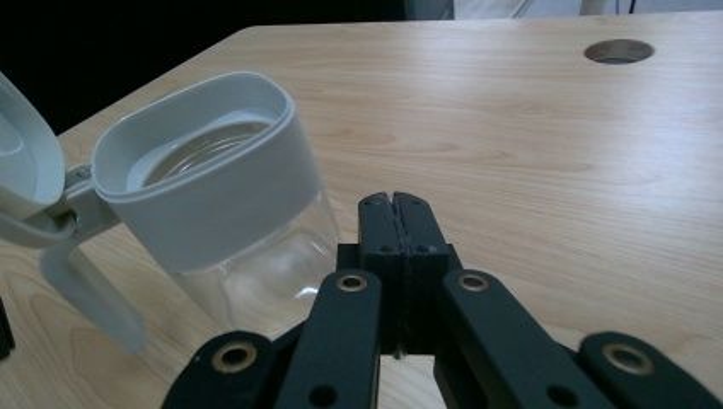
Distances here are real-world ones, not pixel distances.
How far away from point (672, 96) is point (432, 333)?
0.283 metres

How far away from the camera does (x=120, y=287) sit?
0.763 feet

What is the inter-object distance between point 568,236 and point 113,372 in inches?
9.55

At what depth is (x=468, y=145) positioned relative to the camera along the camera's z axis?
26.3 cm

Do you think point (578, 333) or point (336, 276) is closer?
point (336, 276)

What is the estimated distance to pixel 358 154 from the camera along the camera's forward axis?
28.3cm

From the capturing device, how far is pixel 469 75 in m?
0.337

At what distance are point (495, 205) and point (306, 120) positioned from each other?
0.196 m

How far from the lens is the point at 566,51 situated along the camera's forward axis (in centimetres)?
33.2

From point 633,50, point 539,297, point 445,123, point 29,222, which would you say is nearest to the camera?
point 29,222

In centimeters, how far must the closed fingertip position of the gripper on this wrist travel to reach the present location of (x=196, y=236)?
6.6

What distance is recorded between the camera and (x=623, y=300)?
159 mm

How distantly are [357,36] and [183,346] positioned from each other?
0.417 m

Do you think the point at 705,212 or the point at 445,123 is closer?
the point at 705,212

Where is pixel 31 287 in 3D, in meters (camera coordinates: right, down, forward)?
(-0.223, 0.056, 0.249)

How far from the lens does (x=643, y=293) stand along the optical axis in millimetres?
160

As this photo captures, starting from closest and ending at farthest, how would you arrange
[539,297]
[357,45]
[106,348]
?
[539,297] → [106,348] → [357,45]

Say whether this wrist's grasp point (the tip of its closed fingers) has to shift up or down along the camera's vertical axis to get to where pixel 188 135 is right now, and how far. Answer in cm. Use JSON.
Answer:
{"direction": "up", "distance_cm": 3.8}

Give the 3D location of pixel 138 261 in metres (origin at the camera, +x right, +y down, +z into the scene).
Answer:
(-0.149, 0.039, 0.247)

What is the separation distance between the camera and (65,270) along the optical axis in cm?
14.0

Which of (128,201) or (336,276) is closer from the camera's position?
(336,276)

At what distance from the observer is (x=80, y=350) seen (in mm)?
202

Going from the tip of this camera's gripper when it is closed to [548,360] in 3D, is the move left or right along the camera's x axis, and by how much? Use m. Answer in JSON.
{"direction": "right", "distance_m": 0.018}

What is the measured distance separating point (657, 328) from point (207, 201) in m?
0.179

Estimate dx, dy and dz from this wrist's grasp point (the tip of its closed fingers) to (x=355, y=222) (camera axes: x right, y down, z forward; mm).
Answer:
(-12, 5, 117)

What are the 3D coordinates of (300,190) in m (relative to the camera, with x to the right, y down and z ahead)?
(-0.022, -0.005, 0.140)
